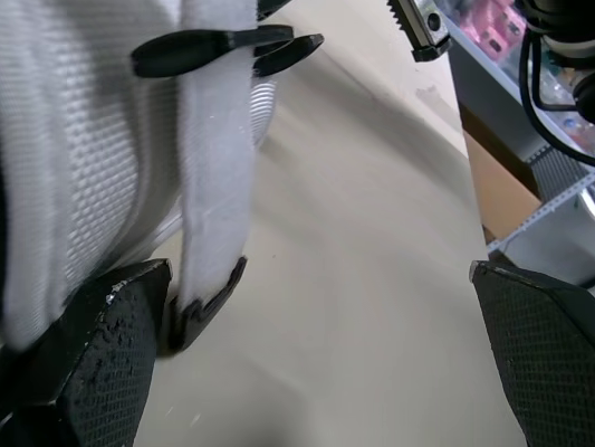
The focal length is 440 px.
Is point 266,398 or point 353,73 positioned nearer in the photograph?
point 266,398

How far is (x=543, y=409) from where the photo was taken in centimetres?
7.1

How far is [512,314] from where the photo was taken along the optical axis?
0.271 ft

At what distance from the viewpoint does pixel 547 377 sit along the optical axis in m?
0.070

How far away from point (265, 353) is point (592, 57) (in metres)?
0.264

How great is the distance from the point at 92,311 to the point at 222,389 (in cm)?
4.6

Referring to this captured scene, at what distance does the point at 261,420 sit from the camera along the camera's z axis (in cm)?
10.1

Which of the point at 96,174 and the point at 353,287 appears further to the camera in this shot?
the point at 353,287

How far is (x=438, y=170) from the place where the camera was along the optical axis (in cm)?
29.5

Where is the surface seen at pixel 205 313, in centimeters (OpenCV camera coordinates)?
(-2.1, 2.1, 9.9)

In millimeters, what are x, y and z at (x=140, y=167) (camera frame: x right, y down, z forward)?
(-25, -9, 69)

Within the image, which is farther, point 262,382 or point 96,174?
point 262,382

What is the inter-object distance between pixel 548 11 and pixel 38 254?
11.12 inches

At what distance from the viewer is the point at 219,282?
97 mm

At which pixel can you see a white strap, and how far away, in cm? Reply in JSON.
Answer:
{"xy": [211, 142], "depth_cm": 7.4}

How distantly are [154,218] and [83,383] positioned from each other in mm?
39

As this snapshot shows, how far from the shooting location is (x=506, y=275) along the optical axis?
0.087m

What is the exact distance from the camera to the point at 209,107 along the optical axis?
7.1cm
